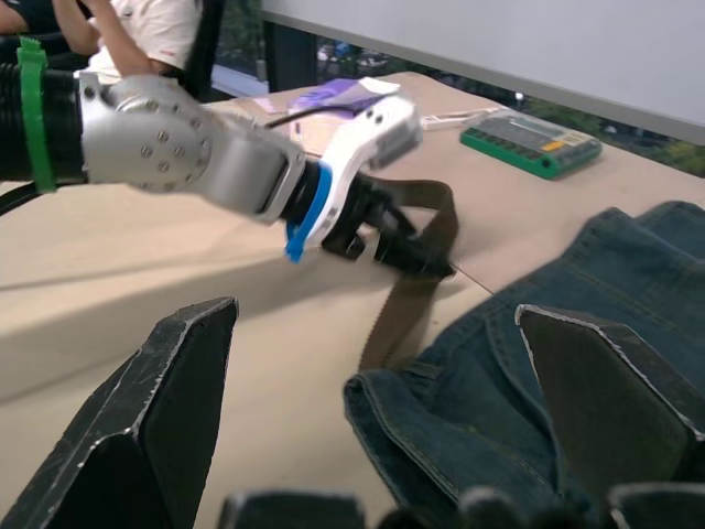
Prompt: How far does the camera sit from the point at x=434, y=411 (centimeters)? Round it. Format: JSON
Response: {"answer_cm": 24}

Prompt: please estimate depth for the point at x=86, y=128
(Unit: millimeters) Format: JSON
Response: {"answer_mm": 214}

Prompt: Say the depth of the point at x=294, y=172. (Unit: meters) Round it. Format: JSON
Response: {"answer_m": 0.28}

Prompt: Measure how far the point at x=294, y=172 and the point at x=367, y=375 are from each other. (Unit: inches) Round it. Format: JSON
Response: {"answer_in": 5}

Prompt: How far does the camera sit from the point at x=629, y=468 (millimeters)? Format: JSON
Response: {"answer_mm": 68}

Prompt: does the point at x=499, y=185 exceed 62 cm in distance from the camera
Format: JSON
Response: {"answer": false}

